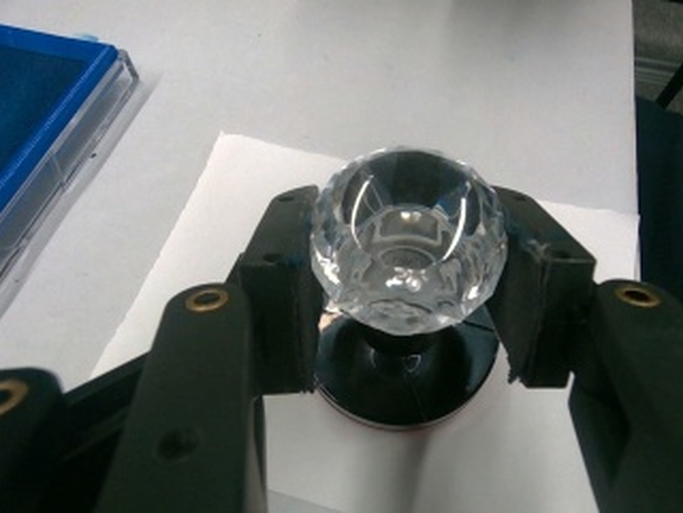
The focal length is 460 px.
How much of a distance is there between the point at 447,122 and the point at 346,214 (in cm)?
10.8

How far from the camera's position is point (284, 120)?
17.8 cm

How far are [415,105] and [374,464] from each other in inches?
5.08

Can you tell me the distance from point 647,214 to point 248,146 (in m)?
0.22

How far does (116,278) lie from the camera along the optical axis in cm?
15.0

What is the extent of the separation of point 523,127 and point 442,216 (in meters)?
0.11

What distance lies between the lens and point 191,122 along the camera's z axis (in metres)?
0.18

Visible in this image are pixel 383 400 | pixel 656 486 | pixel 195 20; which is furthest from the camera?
pixel 195 20

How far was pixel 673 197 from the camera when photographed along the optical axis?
0.25 metres

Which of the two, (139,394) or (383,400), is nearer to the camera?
(139,394)

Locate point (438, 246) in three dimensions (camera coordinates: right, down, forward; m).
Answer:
(0.017, -0.002, 0.080)

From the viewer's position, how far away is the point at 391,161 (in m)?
0.09

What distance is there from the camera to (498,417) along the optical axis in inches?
4.89

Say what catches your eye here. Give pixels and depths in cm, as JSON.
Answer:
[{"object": "crystal-knobbed stamp", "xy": [408, 251], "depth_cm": 8.0}]

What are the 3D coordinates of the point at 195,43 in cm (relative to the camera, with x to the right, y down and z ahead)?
(-6.2, -9.0, 20.1)

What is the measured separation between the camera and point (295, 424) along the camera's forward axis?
0.416 ft

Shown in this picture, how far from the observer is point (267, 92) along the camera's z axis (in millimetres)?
186

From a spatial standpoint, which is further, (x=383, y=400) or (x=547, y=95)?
(x=547, y=95)
